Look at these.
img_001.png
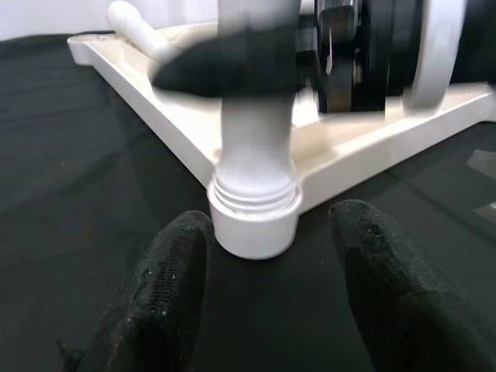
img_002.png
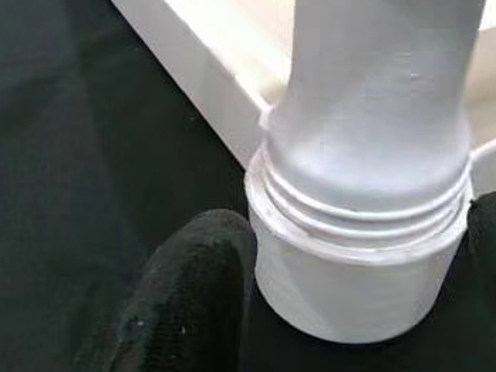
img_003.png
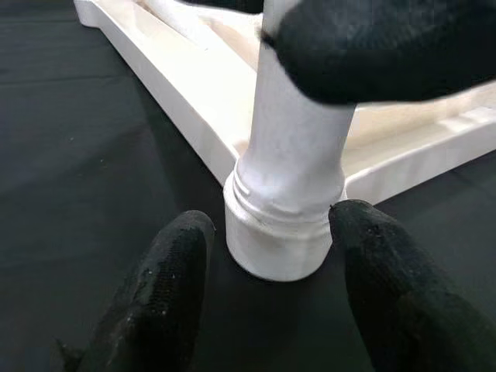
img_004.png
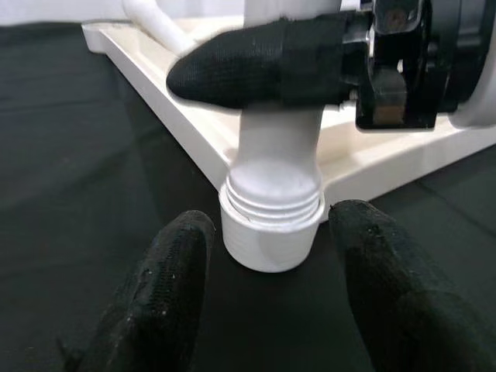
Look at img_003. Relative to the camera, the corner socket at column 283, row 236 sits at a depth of 12.7cm.
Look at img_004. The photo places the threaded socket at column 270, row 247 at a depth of 16.8cm.
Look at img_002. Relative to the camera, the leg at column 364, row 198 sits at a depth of 12.7cm.
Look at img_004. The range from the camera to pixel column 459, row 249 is 21.3cm.
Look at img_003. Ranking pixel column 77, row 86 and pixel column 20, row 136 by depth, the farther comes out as pixel column 77, row 86.
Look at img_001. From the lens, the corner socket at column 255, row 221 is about 18.3cm away.
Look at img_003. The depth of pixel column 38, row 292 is 14.4cm.
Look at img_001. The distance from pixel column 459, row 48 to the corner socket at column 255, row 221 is 12.3cm.
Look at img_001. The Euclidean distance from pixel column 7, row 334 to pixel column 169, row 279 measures 17.2cm.
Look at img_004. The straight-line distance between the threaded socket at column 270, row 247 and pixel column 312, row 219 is 2.7cm.
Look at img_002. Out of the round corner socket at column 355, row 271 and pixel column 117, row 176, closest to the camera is the round corner socket at column 355, row 271.
